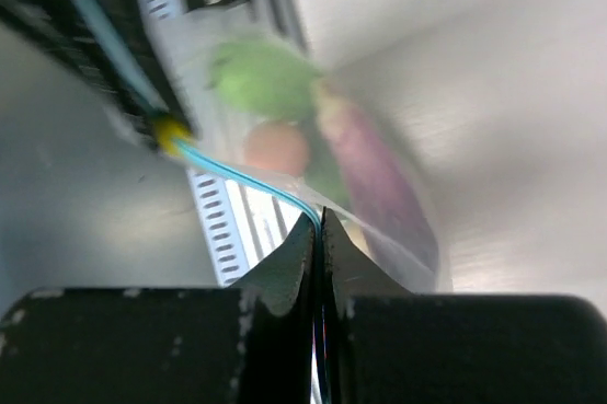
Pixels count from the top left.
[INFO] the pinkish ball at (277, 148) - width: 1.8 in.
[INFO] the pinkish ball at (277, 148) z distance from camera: 16.0 in.
